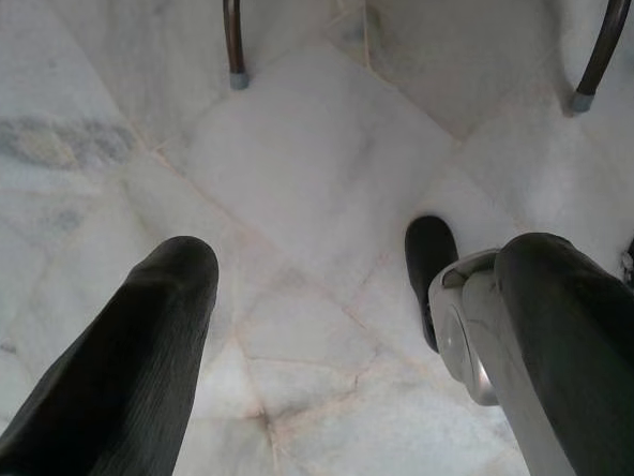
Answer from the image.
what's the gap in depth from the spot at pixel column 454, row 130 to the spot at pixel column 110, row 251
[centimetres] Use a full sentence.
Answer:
From the camera, the spot at pixel column 110, row 251 is more distant than the spot at pixel column 454, row 130 by 8.9 cm.
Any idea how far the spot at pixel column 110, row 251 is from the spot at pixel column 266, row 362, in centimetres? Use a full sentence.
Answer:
A string stretched from the spot at pixel column 110, row 251 to the spot at pixel column 266, row 362 would measure 28.7 cm.
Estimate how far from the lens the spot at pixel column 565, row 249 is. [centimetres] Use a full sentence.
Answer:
From the lens, the spot at pixel column 565, row 249 is about 8.8 cm away.
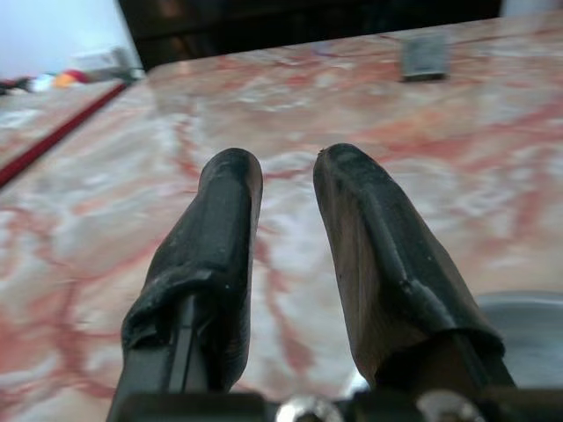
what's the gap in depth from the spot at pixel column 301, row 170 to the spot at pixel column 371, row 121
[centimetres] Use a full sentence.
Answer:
From the camera, the spot at pixel column 371, row 121 is more distant than the spot at pixel column 301, row 170 by 6.4 cm.
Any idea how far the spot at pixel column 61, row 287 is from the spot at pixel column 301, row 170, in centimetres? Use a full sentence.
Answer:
A string stretched from the spot at pixel column 61, row 287 to the spot at pixel column 301, row 170 would measure 22.2 cm.
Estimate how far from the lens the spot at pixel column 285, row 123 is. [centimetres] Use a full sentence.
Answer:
From the lens, the spot at pixel column 285, row 123 is about 44.0 cm away.
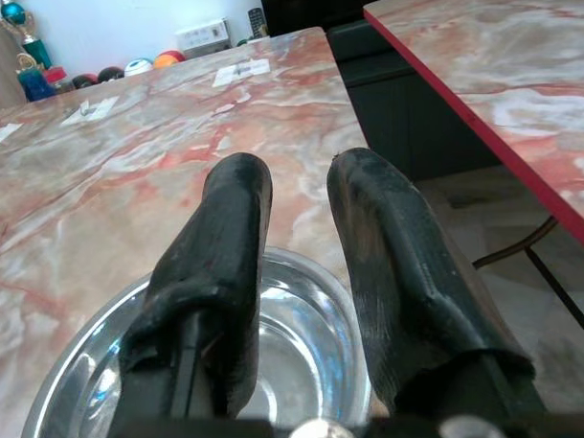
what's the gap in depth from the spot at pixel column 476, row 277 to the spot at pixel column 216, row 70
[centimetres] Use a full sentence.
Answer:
From the camera, the spot at pixel column 216, row 70 is more distant than the spot at pixel column 476, row 277 by 64.3 cm.
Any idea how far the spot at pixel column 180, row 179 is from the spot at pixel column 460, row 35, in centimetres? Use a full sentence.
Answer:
A string stretched from the spot at pixel column 180, row 179 to the spot at pixel column 460, row 35 would measure 41.2 cm.
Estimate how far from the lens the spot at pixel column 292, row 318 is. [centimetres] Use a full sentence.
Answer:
From the lens, the spot at pixel column 292, row 318 is about 20.2 cm away.
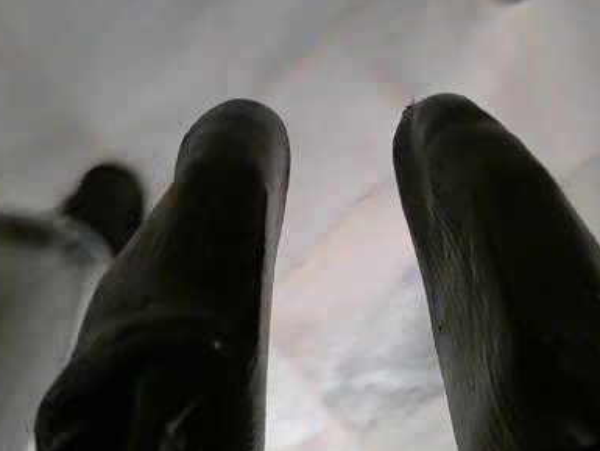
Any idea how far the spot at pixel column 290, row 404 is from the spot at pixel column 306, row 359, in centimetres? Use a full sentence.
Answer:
A string stretched from the spot at pixel column 290, row 404 to the spot at pixel column 306, row 359 would measure 5.1 cm.
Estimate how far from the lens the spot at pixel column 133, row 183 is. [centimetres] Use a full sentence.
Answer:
From the lens, the spot at pixel column 133, row 183 is about 58.8 cm away.
